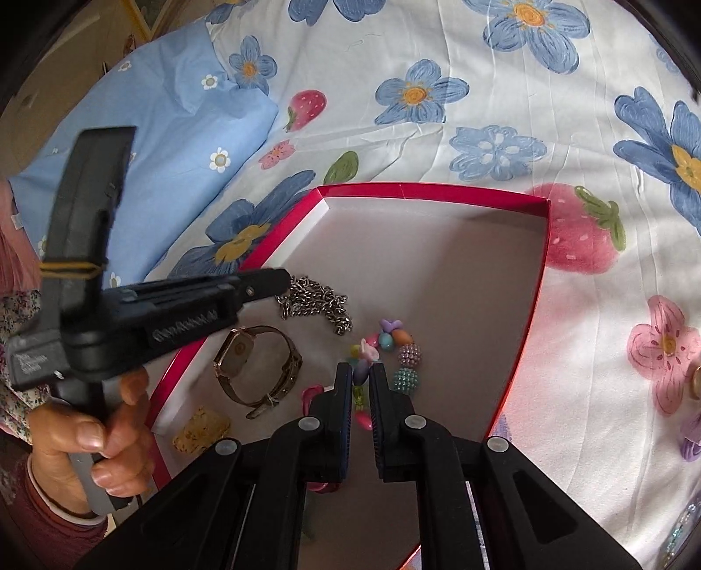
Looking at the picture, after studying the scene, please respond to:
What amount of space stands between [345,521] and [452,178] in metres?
0.30

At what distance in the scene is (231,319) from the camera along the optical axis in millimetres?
115

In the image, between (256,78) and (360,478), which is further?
(256,78)

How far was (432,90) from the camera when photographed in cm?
28.6

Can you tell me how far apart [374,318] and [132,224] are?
1.683 ft

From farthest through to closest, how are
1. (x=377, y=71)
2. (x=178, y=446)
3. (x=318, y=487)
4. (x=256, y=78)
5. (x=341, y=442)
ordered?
1. (x=256, y=78)
2. (x=377, y=71)
3. (x=178, y=446)
4. (x=318, y=487)
5. (x=341, y=442)

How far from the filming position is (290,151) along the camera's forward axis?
1.349ft

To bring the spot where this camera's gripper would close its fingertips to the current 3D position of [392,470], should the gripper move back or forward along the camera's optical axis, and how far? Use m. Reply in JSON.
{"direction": "back", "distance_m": 0.064}

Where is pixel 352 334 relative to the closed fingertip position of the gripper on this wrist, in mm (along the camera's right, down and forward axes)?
(-3, -16, 36)

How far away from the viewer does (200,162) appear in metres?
0.41

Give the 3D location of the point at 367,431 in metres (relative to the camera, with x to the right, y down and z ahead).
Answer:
(0.006, 0.066, 0.125)

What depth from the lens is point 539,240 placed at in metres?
0.14

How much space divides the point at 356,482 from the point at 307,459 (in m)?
0.06

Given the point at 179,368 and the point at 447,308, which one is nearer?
the point at 447,308

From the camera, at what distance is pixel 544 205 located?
130 millimetres

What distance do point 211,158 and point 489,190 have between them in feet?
1.65

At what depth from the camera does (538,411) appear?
10.1 centimetres

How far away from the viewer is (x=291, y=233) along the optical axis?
0.804 feet

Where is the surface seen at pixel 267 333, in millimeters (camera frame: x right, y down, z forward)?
(-66, 25, 194)

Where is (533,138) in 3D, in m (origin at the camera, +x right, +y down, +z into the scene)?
(0.204, -0.186, 0.218)

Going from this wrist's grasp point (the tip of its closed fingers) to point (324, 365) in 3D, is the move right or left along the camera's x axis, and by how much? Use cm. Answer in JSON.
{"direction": "left", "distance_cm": 2.0}

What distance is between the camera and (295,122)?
0.46 meters

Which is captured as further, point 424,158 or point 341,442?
point 424,158

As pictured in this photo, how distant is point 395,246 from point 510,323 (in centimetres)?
10.2

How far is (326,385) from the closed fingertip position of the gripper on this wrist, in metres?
0.03

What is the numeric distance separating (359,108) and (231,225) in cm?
27.9

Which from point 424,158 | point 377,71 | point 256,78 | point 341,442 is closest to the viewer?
point 341,442
